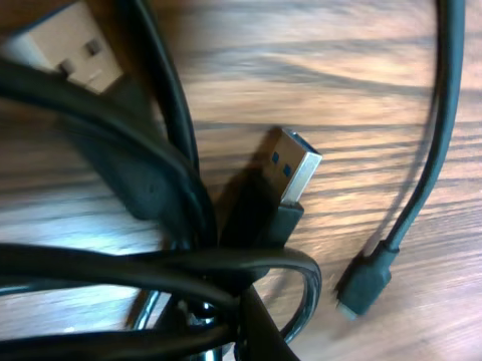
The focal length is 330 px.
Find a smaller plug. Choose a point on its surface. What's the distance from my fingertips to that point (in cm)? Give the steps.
Where the fingertips would meet: at (219, 296), depth ≈ 9.5 cm
Smaller plug: at (366, 277), depth ≈ 12.1 cm
Forward = object depth - fingertip depth = 12.1 - 9.5 = 2.6 cm
Right of the fingertips ≈ 5.4 cm
Down from the fingertips ≈ 0.2 cm
Distance = sqrt(forward^2 + right^2 + down^2) = sqrt(2.6^2 + 5.4^2 + 0.2^2) = 6.0 cm
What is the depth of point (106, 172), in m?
0.07
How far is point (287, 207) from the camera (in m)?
0.08
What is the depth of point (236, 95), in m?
0.07
